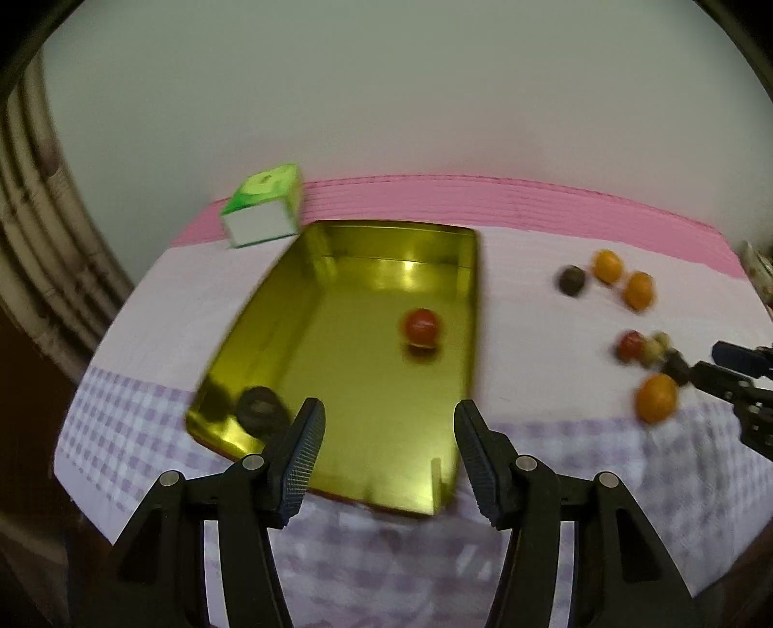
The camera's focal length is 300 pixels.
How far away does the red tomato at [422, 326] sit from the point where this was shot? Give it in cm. 21.9 centimeters
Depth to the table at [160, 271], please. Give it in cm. 36.8 centimeters
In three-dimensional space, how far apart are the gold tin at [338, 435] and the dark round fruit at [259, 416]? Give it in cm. 5.7 centimeters
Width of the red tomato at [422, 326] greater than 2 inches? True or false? false
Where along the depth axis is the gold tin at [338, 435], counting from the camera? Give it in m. 0.195 meters
